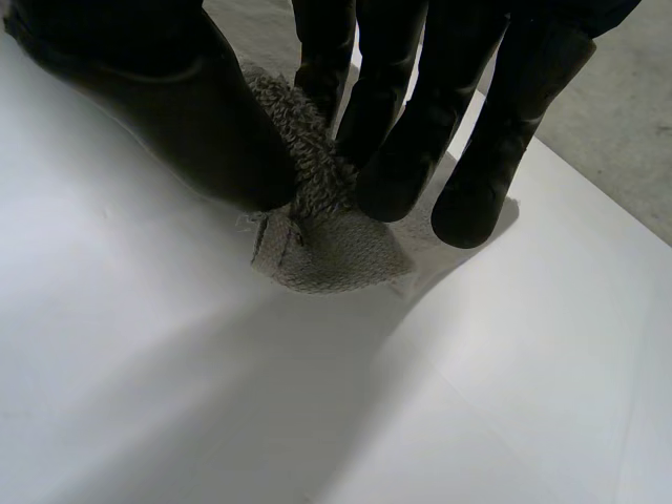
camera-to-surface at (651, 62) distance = 21.3 inches
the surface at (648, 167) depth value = 22.8 inches
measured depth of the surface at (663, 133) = 22.0 inches
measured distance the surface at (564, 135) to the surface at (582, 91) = 2.6 inches
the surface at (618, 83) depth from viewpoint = 22.4 inches
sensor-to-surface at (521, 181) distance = 20.6 inches
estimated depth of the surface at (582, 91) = 23.6 inches
